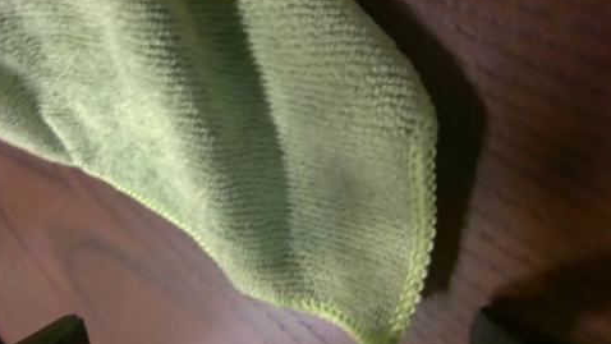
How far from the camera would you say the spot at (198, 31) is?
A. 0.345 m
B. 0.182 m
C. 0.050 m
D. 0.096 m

D.

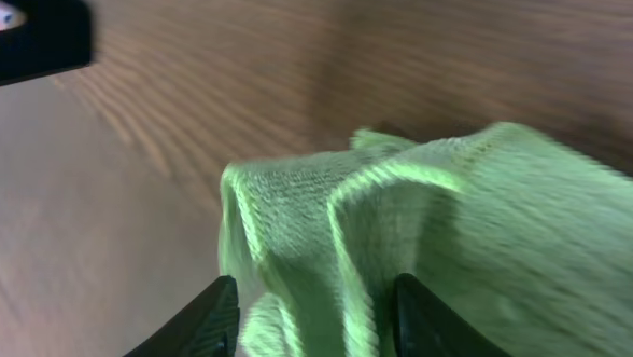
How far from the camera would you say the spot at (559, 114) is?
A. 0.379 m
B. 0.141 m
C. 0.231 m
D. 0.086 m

B.

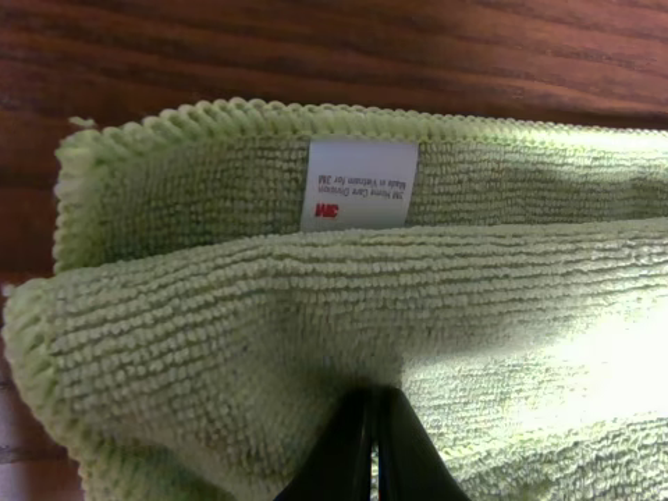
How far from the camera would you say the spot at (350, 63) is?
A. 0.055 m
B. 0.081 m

B.

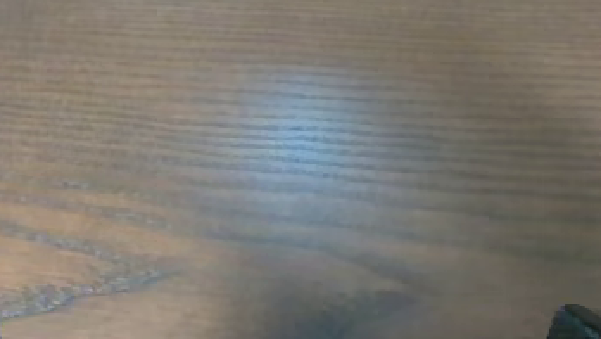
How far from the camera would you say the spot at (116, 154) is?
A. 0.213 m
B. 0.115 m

A.

